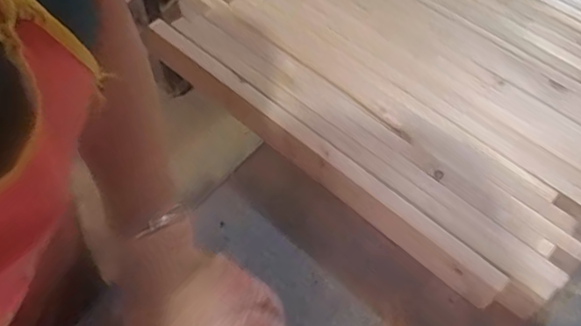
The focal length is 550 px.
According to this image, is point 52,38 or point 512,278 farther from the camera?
point 512,278

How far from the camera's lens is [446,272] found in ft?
1.787

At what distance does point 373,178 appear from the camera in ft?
1.863

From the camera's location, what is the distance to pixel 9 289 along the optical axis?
0.966 ft

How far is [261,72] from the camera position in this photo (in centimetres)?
64.9

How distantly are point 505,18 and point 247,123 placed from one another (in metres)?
0.363

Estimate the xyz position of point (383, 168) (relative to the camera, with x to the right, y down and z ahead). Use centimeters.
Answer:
(9.9, 0.6, 57.5)

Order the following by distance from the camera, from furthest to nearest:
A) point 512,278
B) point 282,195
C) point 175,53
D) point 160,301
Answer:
point 175,53, point 282,195, point 512,278, point 160,301

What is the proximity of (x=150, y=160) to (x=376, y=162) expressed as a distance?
23.7 centimetres

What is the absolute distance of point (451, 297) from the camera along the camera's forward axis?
21.99 inches

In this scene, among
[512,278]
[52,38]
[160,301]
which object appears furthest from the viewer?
[512,278]

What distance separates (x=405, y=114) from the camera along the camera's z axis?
0.613m

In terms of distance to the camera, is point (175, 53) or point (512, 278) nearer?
point (512, 278)

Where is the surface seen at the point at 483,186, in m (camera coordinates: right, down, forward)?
(0.198, 0.024, 0.561)

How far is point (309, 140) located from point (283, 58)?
0.128 metres

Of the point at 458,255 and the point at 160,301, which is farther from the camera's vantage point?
the point at 458,255

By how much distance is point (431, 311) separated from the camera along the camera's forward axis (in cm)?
54.7

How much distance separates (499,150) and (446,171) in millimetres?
68

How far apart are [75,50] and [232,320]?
245 millimetres

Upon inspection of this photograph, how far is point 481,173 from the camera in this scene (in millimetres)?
570

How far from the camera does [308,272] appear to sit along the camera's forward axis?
571mm

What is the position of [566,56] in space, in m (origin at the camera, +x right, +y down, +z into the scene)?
(0.340, -0.131, 0.670)

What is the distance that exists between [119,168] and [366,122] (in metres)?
0.274
